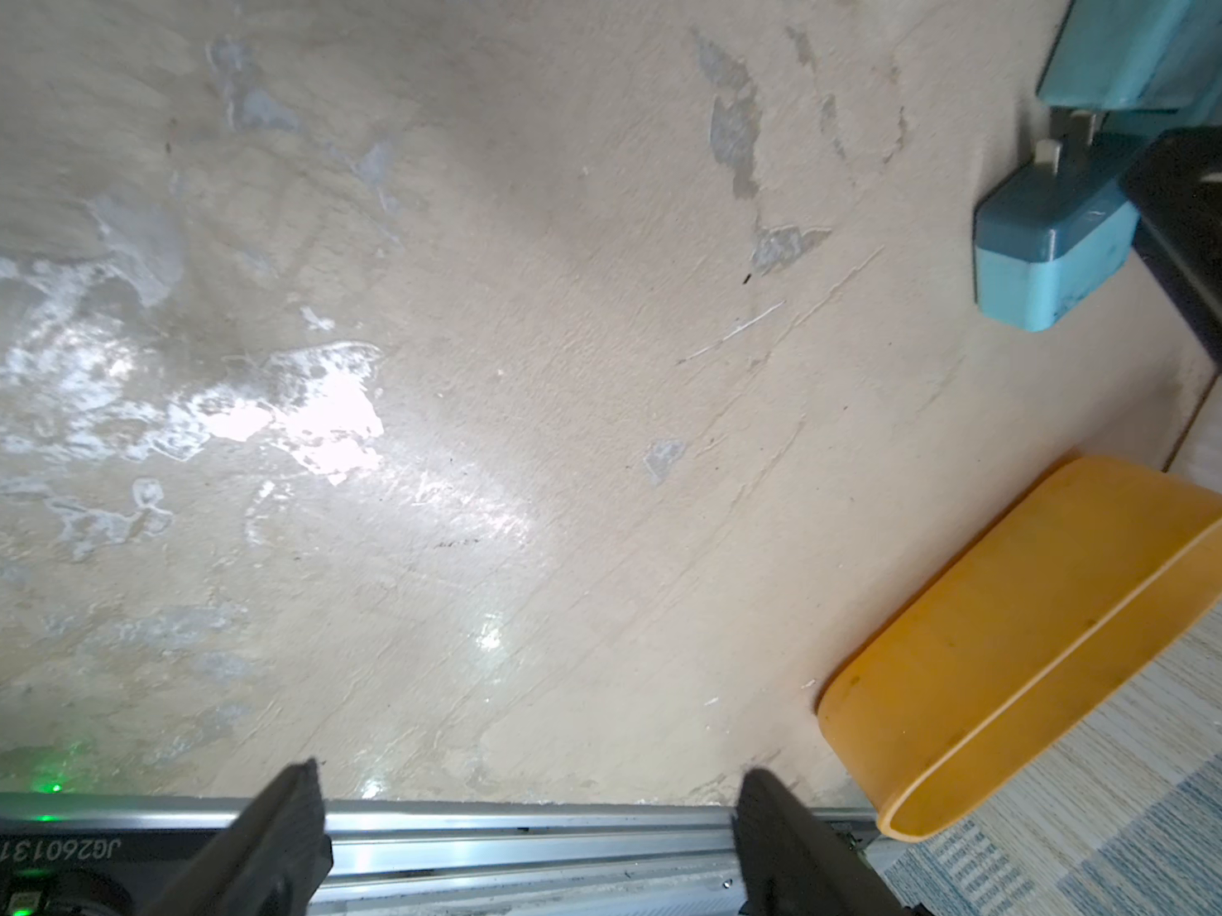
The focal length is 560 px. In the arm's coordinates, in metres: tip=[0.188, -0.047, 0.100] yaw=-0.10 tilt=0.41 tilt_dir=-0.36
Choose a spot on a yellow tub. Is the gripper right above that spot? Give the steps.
Yellow tub: pixel (1119, 549)
Going straight down, the gripper lands at: (423, 506)
Error right in the picture ≈ 0.330 m
Error up in the picture ≈ -0.083 m
Picture right, in the arm's axes = (cos(yaw), sin(yaw)) = (cos(-0.10), sin(-0.10)) = (0.995, -0.100)
Picture up, in the arm's axes = (-sin(yaw), cos(yaw)) = (0.100, 0.995)
Move = error right × picture right + error up × picture up = 0.330 × (0.995, -0.100) + (-0.083) × (0.100, 0.995) = (0.320, -0.116) m
New position = tip + move = (0.188, -0.047) + (0.320, -0.116) = (0.508, -0.163) m
Distance to move = √(0.320² + (-0.116)²) = 0.340 m
Lined up (within 0.02 m)? 0.340 ≥ 0.02, so no
